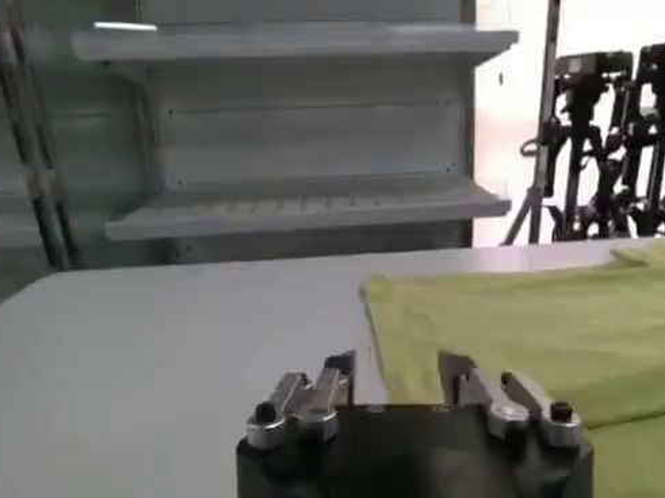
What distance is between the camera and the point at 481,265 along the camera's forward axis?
18.92 inches

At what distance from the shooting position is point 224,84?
4.122 ft

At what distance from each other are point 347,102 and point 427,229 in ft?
1.456

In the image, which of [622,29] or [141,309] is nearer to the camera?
[141,309]

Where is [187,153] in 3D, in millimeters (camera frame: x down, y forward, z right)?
(-270, 1306, -406)

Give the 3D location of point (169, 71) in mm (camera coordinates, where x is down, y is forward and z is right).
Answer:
(-479, 1245, -434)

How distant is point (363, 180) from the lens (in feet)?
4.223

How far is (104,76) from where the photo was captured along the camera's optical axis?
42.28 inches

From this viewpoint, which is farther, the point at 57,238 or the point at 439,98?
the point at 439,98

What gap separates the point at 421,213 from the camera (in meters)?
1.010

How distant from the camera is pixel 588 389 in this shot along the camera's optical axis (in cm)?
27.1

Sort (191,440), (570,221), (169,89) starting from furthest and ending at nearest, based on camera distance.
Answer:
(169,89) > (570,221) > (191,440)

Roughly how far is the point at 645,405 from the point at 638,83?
1125mm

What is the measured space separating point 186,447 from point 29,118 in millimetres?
803

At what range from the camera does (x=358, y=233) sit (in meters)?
1.354

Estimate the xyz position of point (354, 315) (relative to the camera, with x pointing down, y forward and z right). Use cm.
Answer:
(5.8, 38.9, 1.9)

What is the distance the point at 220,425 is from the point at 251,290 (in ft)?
0.659

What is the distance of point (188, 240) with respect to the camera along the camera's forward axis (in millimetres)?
1341

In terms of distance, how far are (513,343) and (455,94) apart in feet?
3.622

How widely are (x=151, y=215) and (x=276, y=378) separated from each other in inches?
34.15

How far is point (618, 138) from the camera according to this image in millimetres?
985

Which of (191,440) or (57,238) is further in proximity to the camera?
(57,238)

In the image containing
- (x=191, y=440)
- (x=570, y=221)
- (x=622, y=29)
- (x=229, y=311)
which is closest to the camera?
(x=191, y=440)
